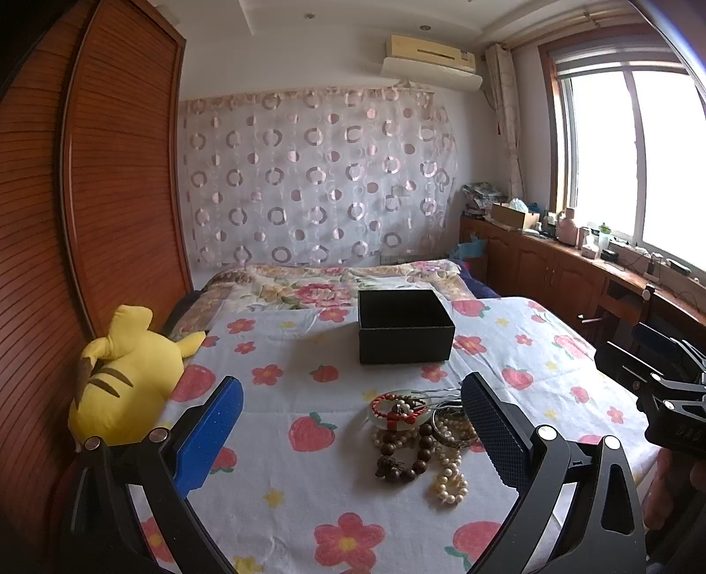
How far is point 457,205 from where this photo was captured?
2.213 metres

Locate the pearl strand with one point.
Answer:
(449, 478)

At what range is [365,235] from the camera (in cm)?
222.6

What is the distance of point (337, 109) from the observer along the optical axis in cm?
175.8

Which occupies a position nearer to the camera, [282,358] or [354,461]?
[354,461]

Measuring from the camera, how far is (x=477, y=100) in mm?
1812

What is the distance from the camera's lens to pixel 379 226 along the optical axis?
2.212m

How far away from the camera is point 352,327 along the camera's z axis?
45.5 centimetres

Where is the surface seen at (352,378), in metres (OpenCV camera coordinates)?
(0.000, 0.100, 0.339)

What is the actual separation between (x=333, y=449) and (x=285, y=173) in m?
2.088

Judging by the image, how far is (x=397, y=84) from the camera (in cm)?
171.6

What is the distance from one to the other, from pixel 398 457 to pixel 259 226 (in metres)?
2.129

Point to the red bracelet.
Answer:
(394,407)

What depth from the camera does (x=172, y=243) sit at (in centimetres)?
105.7

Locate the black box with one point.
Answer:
[405, 326]

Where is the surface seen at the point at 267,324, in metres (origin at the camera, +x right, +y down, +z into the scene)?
(-0.151, 0.043, 0.466)

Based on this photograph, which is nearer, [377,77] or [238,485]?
[238,485]

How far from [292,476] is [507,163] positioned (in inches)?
98.91

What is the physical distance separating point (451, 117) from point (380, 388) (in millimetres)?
2453

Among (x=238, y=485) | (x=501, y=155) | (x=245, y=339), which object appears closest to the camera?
(x=238, y=485)
